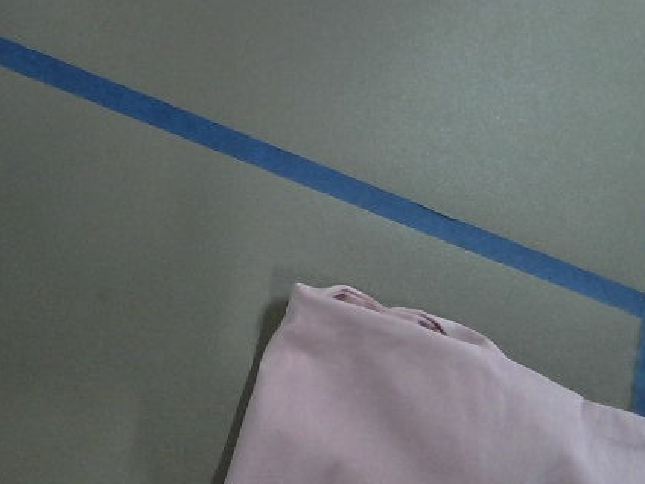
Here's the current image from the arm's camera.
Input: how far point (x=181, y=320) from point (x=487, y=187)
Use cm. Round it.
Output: 13 cm
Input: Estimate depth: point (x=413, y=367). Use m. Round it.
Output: 0.24 m
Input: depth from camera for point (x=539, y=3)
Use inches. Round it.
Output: 12 in
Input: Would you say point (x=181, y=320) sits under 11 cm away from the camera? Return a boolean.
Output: false
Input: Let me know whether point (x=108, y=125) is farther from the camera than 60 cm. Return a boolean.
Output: false
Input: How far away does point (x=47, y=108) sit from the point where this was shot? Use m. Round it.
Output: 0.23 m
